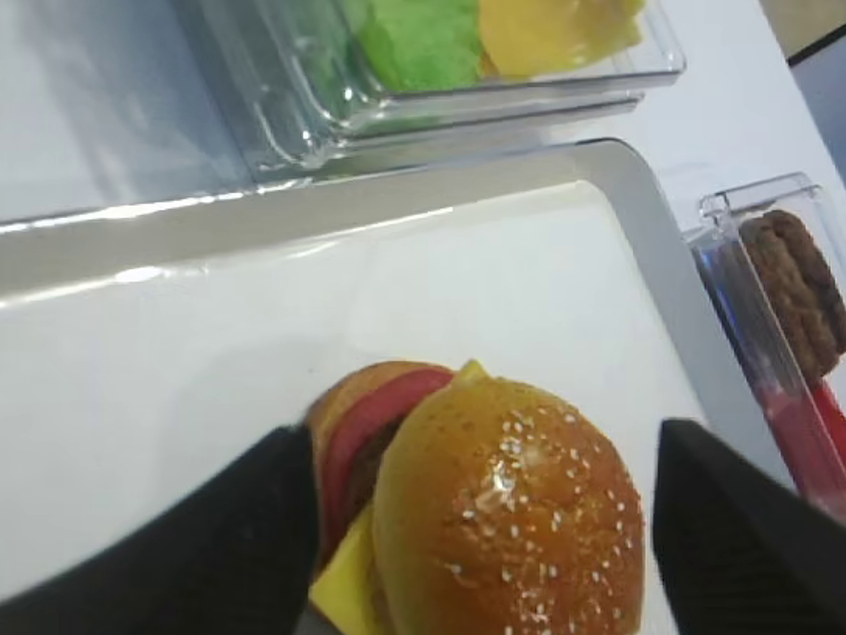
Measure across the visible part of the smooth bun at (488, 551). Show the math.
Actual span ≈ 6.8 cm
Edge pixels: (375, 551), (641, 551)
Span in pixels = 641 - 375 = 266 px
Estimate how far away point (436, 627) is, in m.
0.170
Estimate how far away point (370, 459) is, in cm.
20.8
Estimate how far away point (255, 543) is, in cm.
9.3
